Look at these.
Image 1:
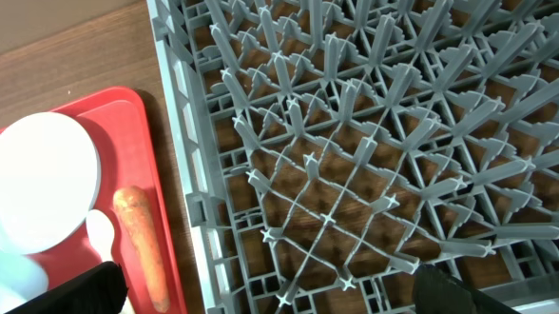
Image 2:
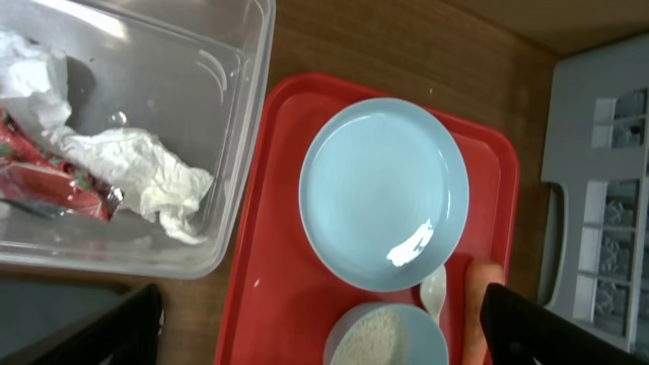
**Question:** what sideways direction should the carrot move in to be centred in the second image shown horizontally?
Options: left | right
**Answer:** left

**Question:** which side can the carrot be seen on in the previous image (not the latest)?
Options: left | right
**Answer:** left

